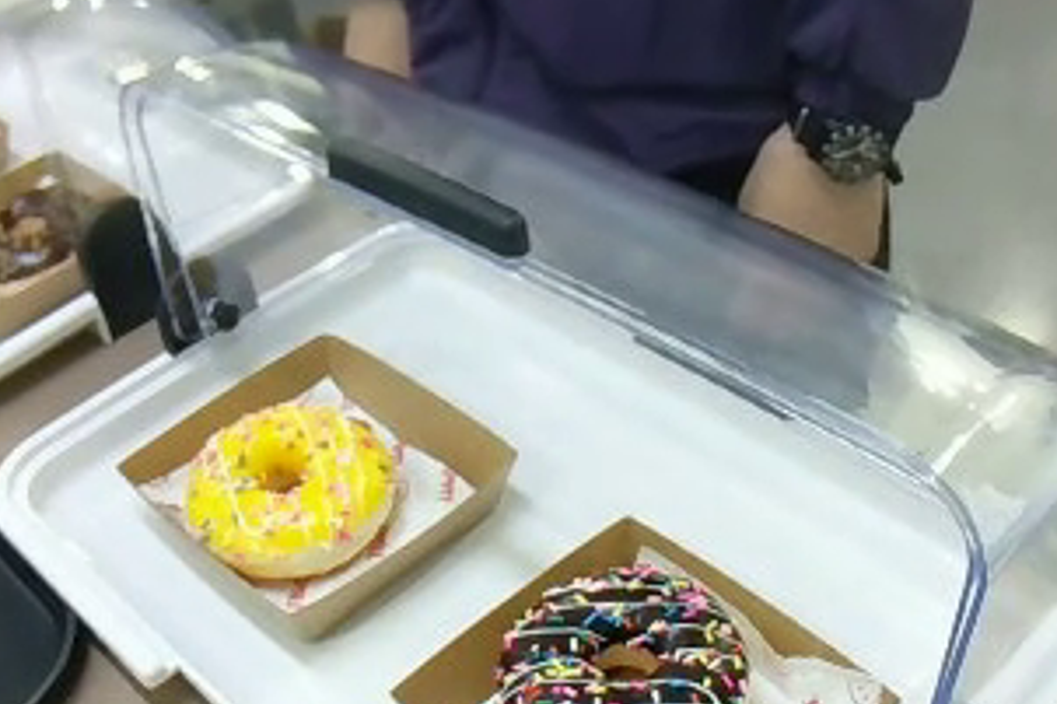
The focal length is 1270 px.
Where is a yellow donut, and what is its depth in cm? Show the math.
Location: (295, 485)
Endpoints: (222, 557), (359, 421)
Size in pixels = √((359 − 222)² + (557 − 421)²) = 193 px
Actual size ≈ 8.9 cm
Distance = focal length × actual size ÷ size in pixels = 1270 × 8.9 ÷ 193 = 58.6 cm
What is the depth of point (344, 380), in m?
0.630
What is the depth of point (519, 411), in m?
0.624
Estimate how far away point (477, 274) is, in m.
0.699
